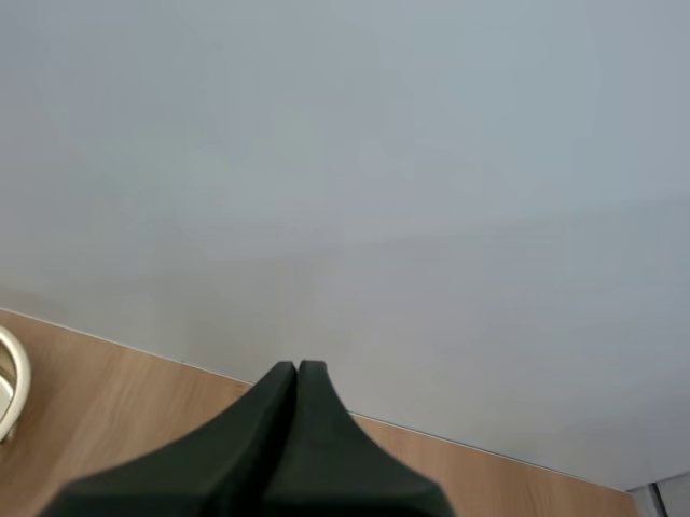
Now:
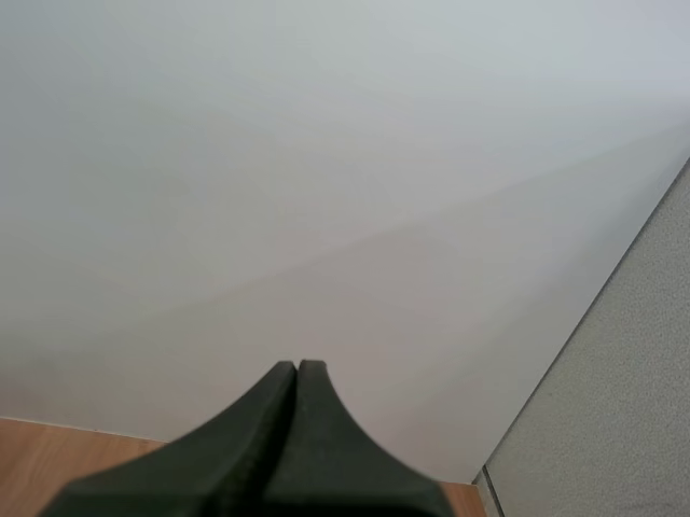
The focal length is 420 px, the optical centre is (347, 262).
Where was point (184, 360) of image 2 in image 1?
[314, 316]
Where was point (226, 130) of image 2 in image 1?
out of view
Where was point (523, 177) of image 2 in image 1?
out of view
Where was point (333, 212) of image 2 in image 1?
out of view
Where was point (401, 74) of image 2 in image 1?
out of view
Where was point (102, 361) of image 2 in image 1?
[198, 297]
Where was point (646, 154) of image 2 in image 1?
out of view
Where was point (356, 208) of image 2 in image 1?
out of view
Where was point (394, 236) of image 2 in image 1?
out of view
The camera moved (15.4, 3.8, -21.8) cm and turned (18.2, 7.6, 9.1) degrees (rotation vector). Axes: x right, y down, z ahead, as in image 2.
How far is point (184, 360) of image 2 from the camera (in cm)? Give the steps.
In image 1: (314, 316)
Lens distortion: small
Without the rotation = (314, 316) rotated by (-18.2, -7.6, -9.1) degrees = (272, 475)
Disparity in y = 475 - 360 = 115 px
Pixels from centre = 475 - 262 = 213 px
Depth = (focal length * move down - pixels from centre * move ahead) / disparity = (420 * 3.8 - 213 * (-21.8)) / 115 = (1596 - (-4643.4)) / 115 = 6239.4 / 115 = 54.3 cm
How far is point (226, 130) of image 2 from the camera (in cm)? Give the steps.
In image 1: out of view, so can't triangulate
Estimated depth ≈ 40.4 cm
